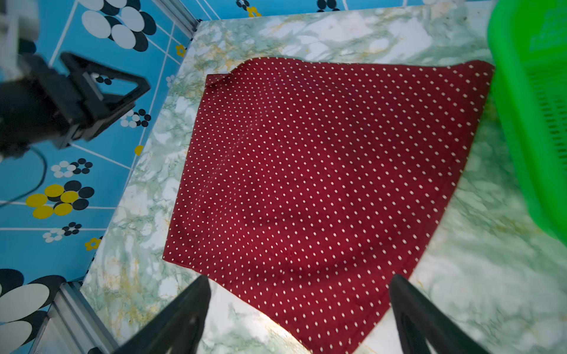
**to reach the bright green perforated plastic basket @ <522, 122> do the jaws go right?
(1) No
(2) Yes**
(2) Yes

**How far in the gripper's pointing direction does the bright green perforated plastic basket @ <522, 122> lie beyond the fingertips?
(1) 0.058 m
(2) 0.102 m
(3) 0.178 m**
(2) 0.102 m

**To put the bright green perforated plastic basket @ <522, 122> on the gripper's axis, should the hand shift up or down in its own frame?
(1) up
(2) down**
(1) up

